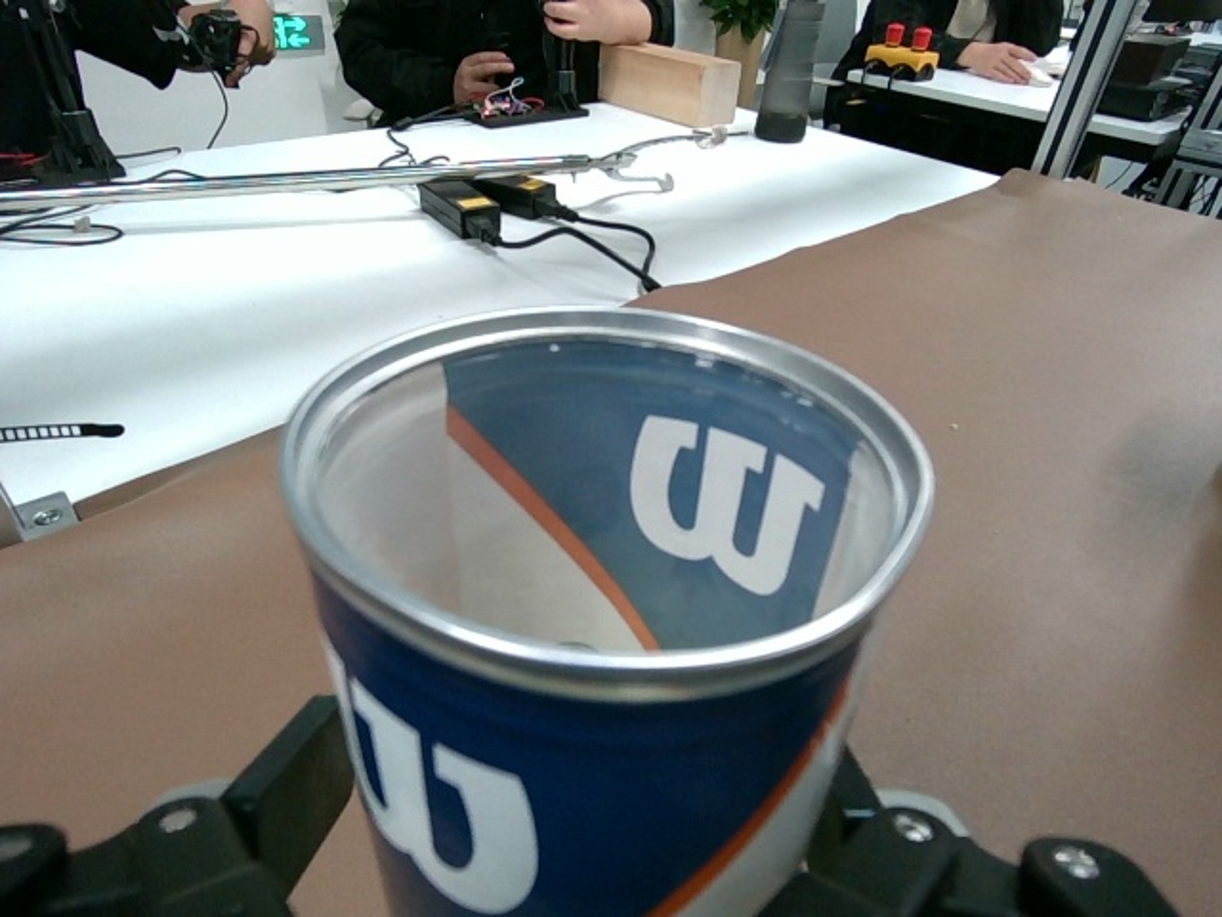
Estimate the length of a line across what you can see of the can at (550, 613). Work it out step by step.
Actual span ≈ 7.2 cm
Opposite edges: (317, 613), (875, 613)
Span in the image = 875 − 317 = 558 px
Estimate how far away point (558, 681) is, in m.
0.080
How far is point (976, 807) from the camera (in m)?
0.277
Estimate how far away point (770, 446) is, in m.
0.138
